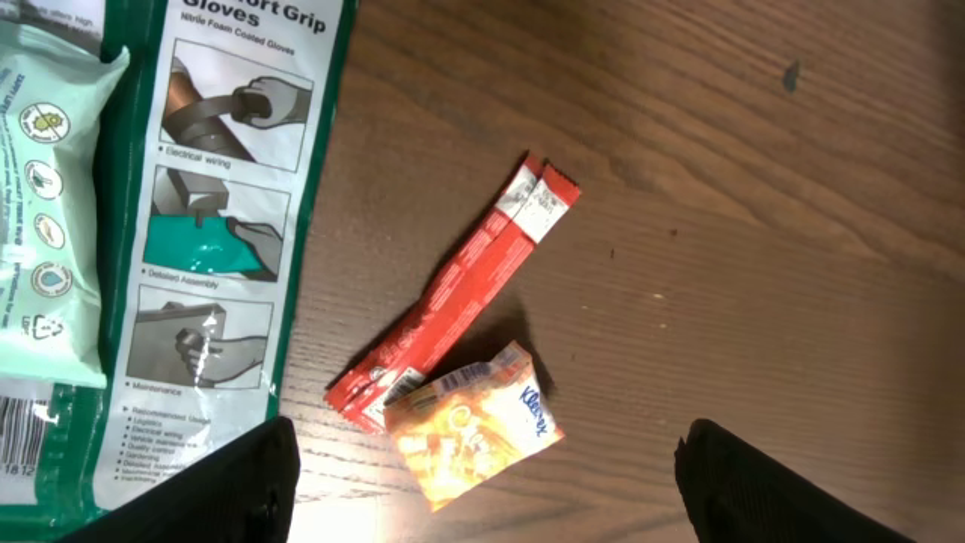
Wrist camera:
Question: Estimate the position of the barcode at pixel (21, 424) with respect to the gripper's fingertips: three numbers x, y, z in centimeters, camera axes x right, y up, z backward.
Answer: -18.1, -2.6, -9.5

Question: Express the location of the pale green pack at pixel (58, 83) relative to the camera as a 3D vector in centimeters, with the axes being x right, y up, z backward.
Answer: -13.8, 6.1, -15.6

